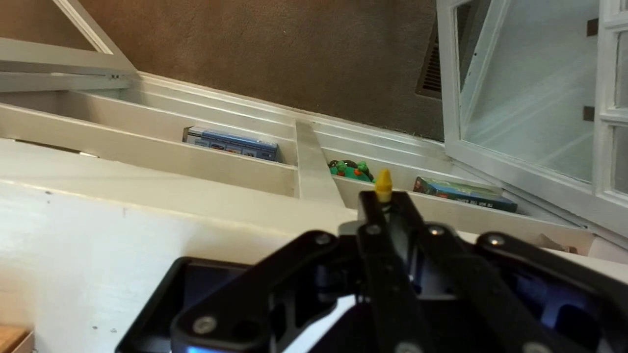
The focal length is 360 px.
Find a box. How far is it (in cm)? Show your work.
Pixel: (199, 136)
Edge pixels: (183, 133), (277, 152)
Size in pixels = √((277 − 183)² + (152 − 133)²) = 96 px
Physical size ≈ 20.3 cm
Depth = focal length × physical size / size in pixels = 360 × 20.3 / 96 = 76.1 cm
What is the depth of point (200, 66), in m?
1.162
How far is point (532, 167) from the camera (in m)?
0.792
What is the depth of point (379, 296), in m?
0.087
